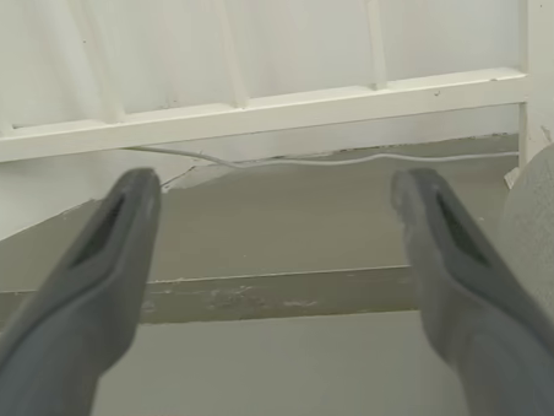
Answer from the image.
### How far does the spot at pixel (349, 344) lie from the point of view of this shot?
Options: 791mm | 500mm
791mm

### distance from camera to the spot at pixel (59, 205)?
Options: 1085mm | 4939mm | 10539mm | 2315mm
1085mm

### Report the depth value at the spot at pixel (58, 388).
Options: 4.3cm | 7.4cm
7.4cm

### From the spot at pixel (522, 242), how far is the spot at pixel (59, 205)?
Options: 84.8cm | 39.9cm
84.8cm

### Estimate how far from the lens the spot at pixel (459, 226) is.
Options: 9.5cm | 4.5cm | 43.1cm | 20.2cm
9.5cm

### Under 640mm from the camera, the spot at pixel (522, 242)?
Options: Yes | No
Yes

